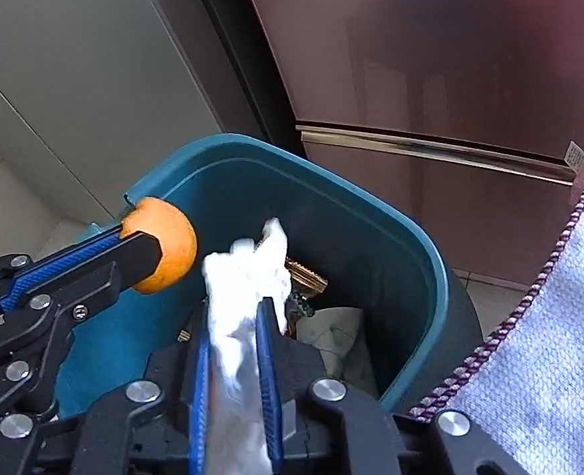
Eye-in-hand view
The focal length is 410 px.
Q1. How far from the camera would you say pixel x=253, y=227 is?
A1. 11.5 inches.

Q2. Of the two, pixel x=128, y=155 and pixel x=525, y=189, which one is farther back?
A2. Pixel x=128, y=155.

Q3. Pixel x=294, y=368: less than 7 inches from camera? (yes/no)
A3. Yes.

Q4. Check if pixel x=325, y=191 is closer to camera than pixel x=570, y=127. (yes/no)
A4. Yes.

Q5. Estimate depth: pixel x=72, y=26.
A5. 16.3 inches.

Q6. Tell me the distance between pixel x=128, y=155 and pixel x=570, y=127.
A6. 27.0 inches.

